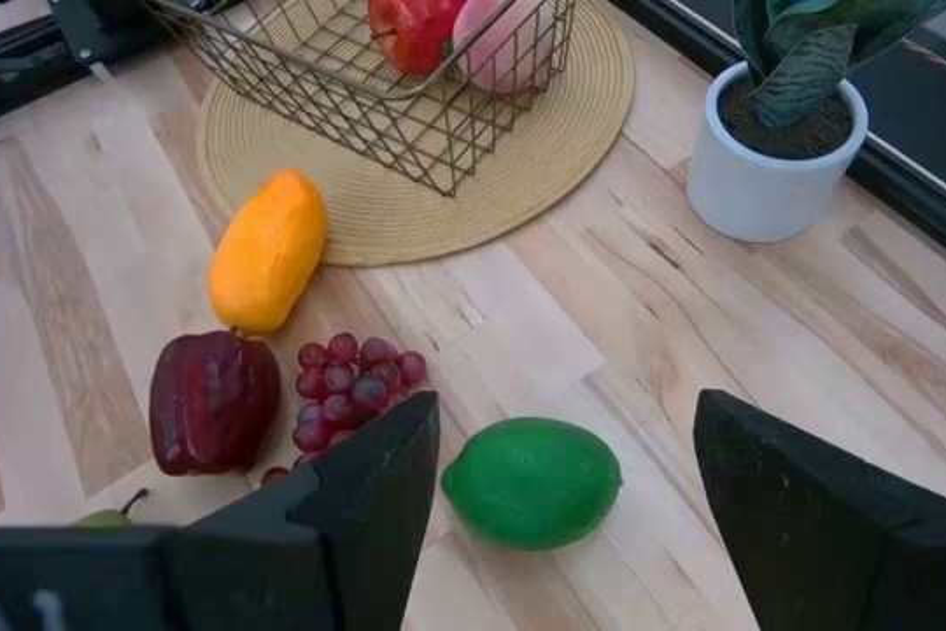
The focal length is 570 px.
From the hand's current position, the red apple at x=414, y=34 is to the left.
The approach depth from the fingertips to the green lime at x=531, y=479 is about 5 inches.
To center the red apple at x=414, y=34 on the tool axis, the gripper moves 3 inches left and 4 inches up.
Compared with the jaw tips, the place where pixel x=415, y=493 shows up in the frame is lower.
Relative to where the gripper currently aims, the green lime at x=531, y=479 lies 0 inches left and 4 inches down.
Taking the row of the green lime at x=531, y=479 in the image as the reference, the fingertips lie above it.
